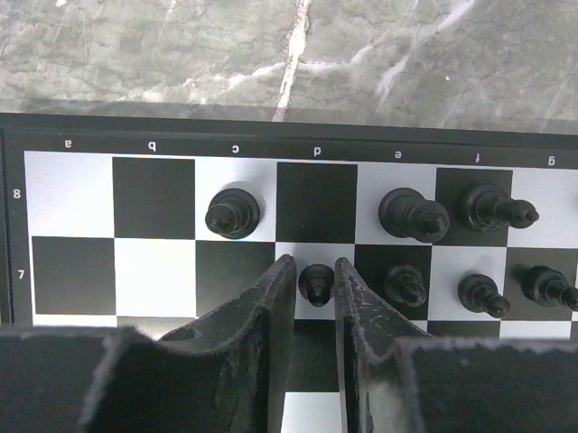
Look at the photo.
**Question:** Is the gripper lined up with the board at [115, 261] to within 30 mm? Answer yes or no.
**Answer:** no

